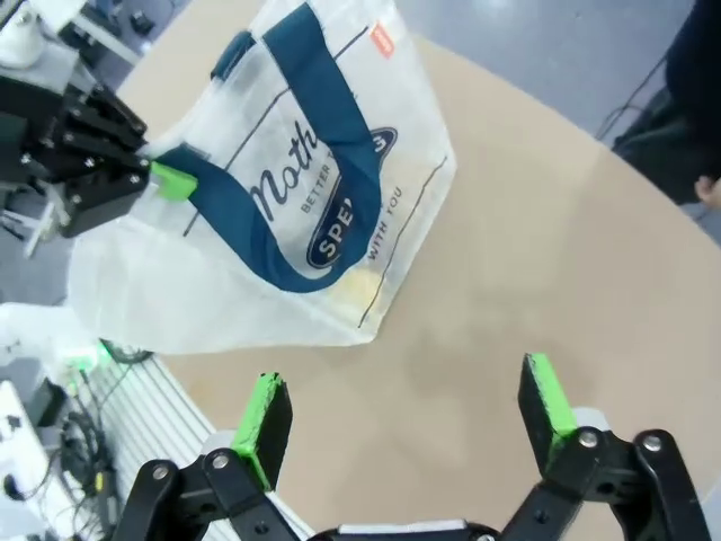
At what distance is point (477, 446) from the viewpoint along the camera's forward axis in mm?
416

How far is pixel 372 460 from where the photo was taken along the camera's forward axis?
452 mm

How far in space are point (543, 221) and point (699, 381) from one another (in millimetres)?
268

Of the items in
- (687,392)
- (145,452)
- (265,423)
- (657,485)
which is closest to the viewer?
(657,485)

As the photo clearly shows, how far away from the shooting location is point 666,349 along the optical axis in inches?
14.16

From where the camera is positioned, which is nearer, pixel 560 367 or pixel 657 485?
pixel 657 485

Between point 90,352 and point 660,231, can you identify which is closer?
point 660,231

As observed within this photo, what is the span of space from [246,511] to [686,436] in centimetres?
48.5

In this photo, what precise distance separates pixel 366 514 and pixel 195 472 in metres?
0.425

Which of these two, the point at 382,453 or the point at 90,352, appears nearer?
the point at 382,453

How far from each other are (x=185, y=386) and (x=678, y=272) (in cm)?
67.4

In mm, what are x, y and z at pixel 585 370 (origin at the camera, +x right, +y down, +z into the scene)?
(250, 96, 392)

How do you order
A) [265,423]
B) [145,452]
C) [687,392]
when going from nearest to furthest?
[265,423], [687,392], [145,452]

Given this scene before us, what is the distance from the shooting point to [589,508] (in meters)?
0.351

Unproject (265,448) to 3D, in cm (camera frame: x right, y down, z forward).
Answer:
(-2.3, 4.4, 10.1)

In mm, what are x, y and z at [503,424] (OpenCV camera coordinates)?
(162, 156, 411)

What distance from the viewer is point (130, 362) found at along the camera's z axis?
24.11 inches

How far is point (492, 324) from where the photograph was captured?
0.438m

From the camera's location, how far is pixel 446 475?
0.420 m

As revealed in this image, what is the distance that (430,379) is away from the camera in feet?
1.476

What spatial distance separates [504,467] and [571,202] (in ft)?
1.021

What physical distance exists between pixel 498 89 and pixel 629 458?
20.76 inches

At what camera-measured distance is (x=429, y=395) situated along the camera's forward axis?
446 millimetres
